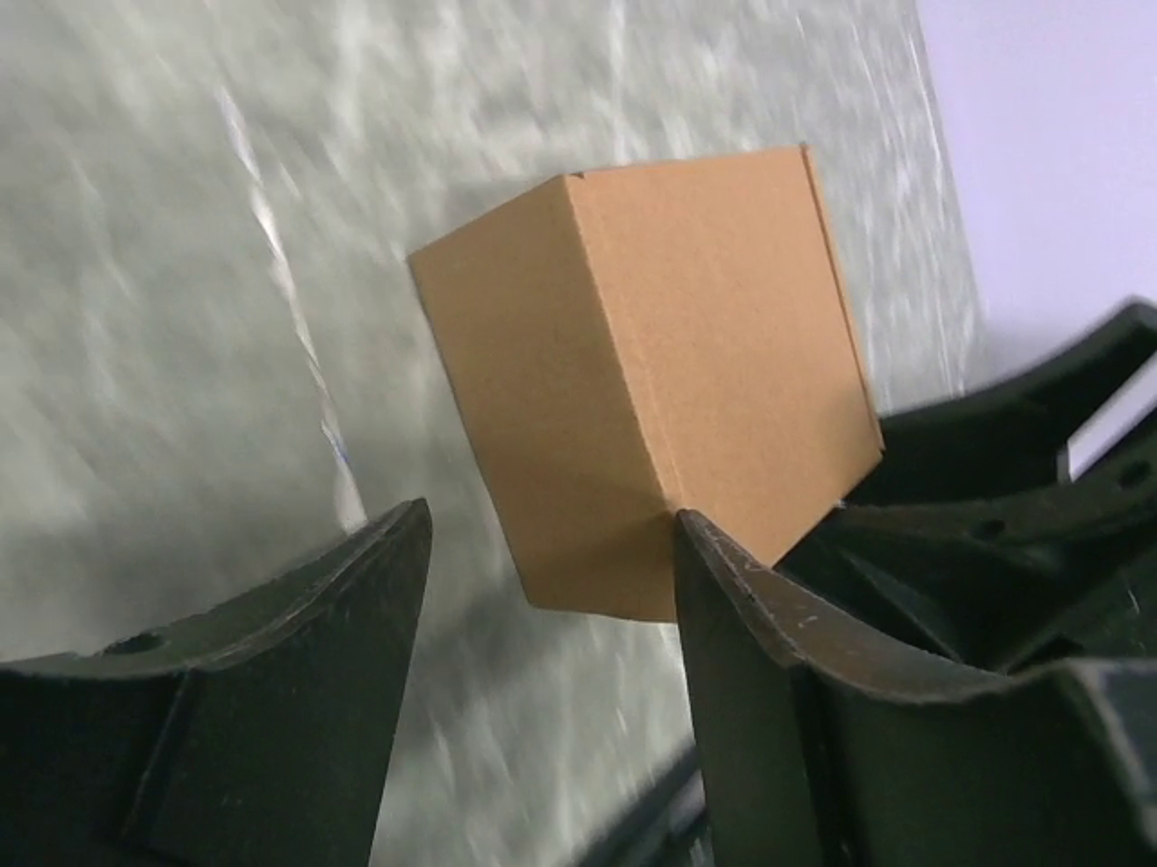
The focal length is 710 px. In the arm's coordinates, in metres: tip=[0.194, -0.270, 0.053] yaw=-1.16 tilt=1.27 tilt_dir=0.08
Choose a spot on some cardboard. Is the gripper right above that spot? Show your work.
Cardboard: at (644, 333)
Spot straight below the gripper: (428, 535)
Gap right in the picture ~ 0.013 m
Gap up in the picture ~ 0.041 m
Picture right, in the arm's axes = (cos(yaw), sin(yaw)) = (cos(-1.16), sin(-1.16)) = (0.399, -0.917)
Picture up, in the arm's axes = (-sin(yaw), cos(yaw)) = (0.917, 0.399)
Move = gap right * picture right + gap up * picture up = 0.013 * (0.399, -0.917) + 0.041 * (0.917, 0.399) = (0.043, 0.004) m
Target = tip + move = (0.194, -0.270) + (0.043, 0.004) = (0.237, -0.266) m
Length of the move = sqrt(0.043**2 + 0.004**2) = 0.043 m
Lined up (within 0.02 m)? 0.043 >= 0.02, so no
